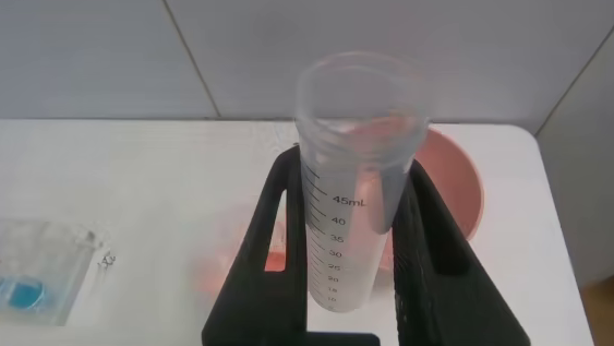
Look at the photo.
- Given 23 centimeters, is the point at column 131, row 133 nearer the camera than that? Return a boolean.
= False
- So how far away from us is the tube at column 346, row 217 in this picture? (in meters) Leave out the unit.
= 0.108
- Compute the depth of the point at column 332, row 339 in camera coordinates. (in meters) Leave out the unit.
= 0.064
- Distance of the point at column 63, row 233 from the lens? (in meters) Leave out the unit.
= 0.406
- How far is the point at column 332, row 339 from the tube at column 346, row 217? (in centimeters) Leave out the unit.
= 4.7
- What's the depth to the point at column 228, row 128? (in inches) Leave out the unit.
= 18.2
